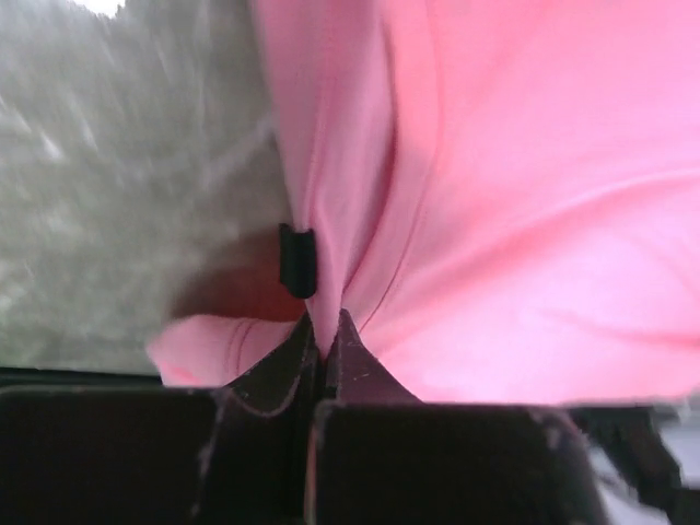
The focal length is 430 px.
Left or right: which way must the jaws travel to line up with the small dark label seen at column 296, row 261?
From what I can see, left.
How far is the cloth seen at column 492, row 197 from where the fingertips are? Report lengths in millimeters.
Approximately 95 millimeters.
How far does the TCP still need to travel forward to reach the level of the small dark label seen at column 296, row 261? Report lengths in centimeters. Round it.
About 2 centimeters.
